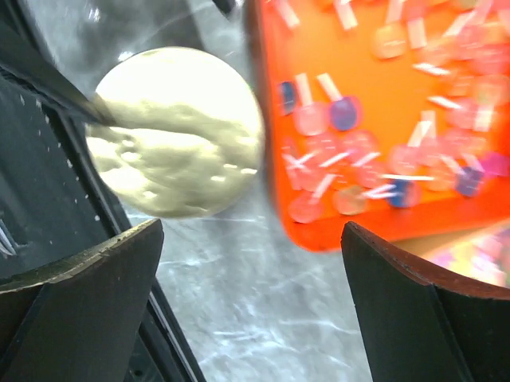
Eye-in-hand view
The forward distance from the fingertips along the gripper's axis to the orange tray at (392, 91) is 115 millimeters.
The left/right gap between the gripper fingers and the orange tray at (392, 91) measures 97 millimeters to the right.
